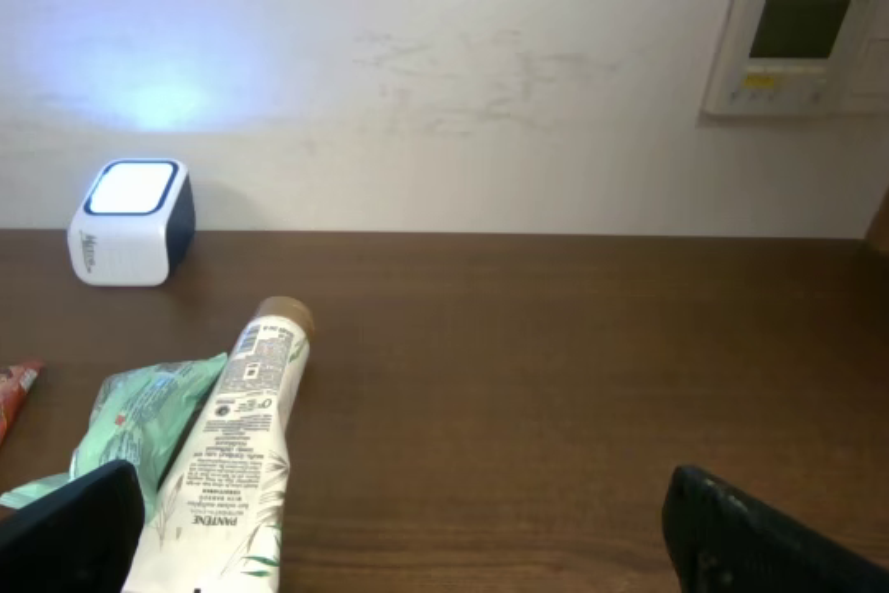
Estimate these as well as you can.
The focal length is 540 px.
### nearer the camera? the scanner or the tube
The tube

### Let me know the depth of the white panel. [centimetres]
54.2 centimeters

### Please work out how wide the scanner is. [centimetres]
11.8 centimeters

